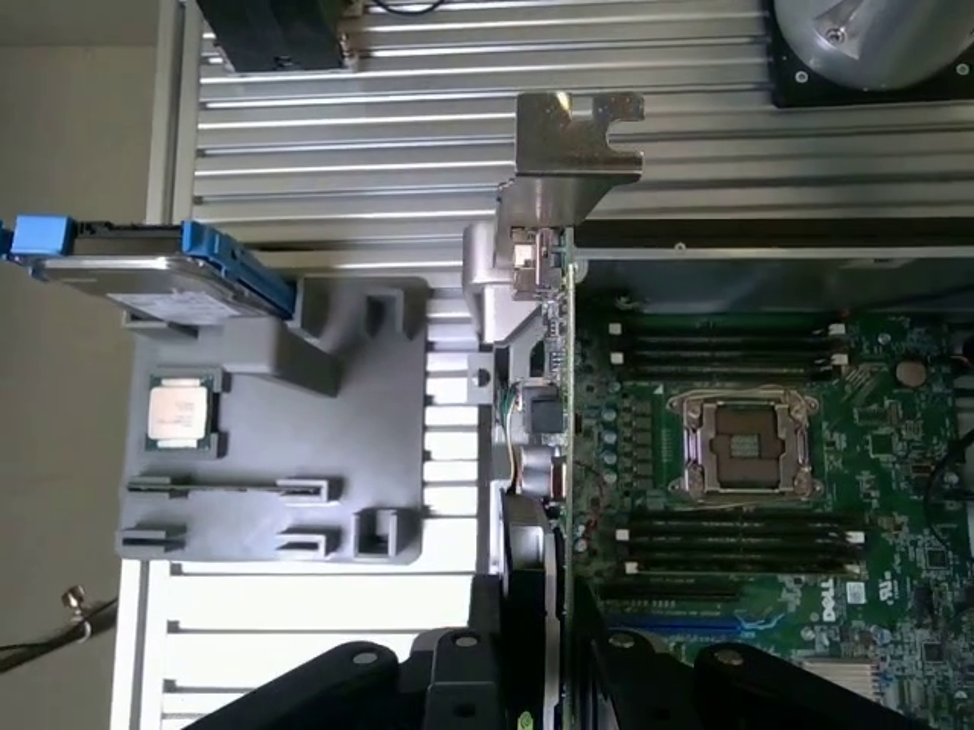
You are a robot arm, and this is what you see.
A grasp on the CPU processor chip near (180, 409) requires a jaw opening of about 47 mm.
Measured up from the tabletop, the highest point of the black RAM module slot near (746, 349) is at 33 mm.
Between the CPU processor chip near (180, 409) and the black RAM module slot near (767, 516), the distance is 410 mm.
